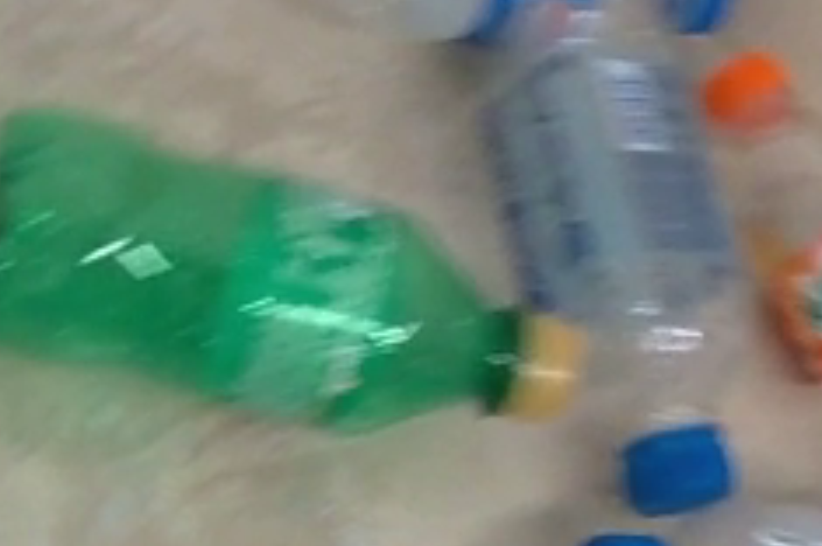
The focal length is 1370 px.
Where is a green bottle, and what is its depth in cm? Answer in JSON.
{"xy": [278, 295], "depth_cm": 32.5}
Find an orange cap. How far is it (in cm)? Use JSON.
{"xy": [753, 92], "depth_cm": 47.2}
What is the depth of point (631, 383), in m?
0.398
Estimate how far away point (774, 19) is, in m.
0.533
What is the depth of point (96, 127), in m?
0.333
